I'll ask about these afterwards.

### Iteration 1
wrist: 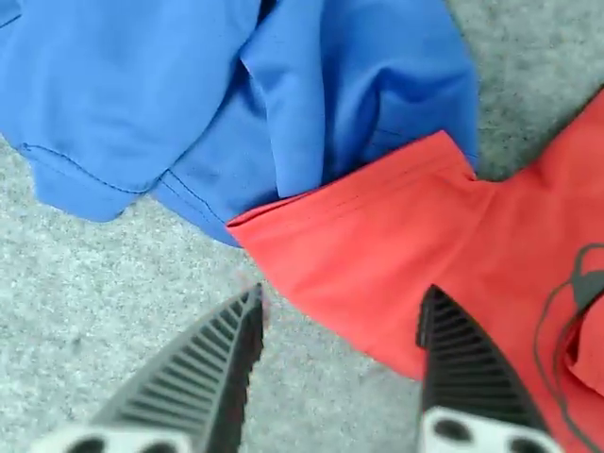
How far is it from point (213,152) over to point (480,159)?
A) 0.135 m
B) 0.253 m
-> A)
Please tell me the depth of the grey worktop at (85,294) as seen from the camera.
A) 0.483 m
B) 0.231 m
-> B)

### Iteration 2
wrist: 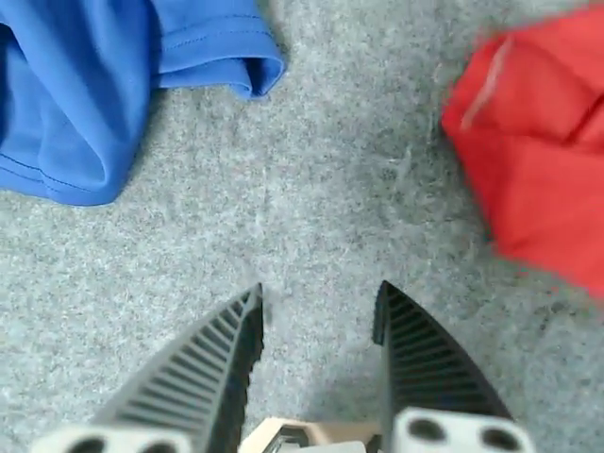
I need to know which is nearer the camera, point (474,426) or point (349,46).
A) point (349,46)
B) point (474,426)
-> B)
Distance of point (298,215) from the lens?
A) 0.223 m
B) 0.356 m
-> A)
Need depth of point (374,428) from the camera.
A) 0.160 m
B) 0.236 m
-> B)
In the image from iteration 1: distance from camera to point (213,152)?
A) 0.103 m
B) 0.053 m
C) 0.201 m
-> C)
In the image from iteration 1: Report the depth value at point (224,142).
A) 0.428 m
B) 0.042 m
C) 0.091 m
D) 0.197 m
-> D)
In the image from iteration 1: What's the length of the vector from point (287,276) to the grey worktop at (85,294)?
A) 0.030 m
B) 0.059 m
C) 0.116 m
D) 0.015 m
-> C)
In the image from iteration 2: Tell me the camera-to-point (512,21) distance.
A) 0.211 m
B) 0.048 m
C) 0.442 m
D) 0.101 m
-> A)
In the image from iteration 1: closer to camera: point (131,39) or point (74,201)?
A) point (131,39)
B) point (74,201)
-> A)
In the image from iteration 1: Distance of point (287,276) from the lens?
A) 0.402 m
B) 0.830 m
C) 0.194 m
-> C)
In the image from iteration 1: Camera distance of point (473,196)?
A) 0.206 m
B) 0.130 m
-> A)
